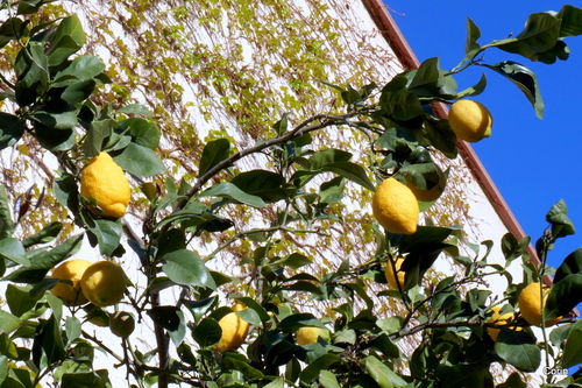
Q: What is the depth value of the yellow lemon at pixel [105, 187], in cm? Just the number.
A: 144.0
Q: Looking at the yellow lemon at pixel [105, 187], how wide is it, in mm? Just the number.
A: 63
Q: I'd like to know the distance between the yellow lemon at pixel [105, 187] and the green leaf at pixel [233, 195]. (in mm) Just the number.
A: 195
